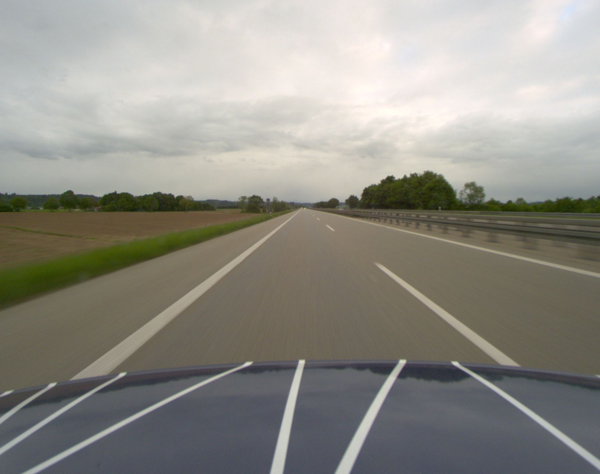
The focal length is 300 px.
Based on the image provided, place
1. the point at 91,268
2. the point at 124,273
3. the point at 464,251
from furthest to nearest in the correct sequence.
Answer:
the point at 464,251
the point at 124,273
the point at 91,268

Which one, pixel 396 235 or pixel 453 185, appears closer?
pixel 396 235

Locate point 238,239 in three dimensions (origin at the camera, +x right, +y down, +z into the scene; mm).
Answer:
(-3293, 125, 16284)

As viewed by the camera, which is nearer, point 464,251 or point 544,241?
point 544,241

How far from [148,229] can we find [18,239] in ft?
59.6

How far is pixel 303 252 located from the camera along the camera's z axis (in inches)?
441

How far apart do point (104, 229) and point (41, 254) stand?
96.5 feet

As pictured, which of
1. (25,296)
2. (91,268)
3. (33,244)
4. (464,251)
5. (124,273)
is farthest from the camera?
(33,244)

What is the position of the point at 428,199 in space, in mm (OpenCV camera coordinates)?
(28144, -8280, 64660)

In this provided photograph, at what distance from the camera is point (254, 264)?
917 cm

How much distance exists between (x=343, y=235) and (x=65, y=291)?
12653 millimetres

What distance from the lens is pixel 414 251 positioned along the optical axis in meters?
10.8

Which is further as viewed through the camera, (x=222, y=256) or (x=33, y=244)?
(x=33, y=244)

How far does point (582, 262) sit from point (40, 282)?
13.5 m

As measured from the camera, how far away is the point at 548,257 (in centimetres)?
901

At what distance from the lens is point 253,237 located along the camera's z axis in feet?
57.2

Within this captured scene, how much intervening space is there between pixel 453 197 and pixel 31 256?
64.1 m

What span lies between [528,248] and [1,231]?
58.5m

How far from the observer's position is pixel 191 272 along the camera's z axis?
826 cm

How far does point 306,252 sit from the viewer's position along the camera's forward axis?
1112 cm

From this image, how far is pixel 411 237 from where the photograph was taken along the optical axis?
14699 millimetres

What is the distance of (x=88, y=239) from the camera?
33846 mm

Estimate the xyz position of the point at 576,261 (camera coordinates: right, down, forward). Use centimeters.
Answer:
(789, 68, 851)
